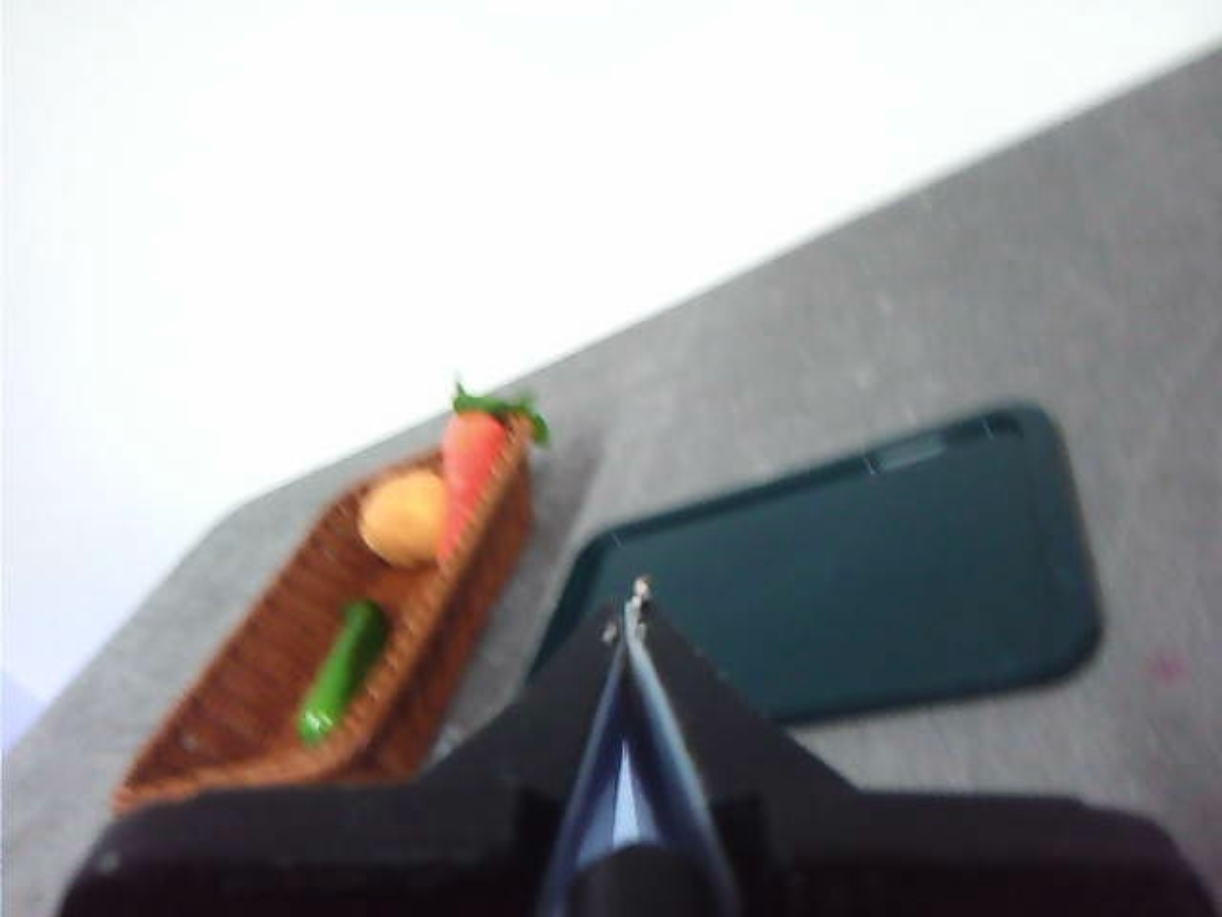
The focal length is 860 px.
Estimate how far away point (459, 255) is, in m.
0.824
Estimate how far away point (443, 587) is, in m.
0.458
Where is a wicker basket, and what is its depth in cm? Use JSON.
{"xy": [231, 734], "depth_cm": 51.9}
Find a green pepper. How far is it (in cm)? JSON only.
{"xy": [358, 644], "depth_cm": 50.9}
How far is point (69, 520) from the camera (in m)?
1.116
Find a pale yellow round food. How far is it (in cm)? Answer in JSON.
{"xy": [405, 507], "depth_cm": 58.0}
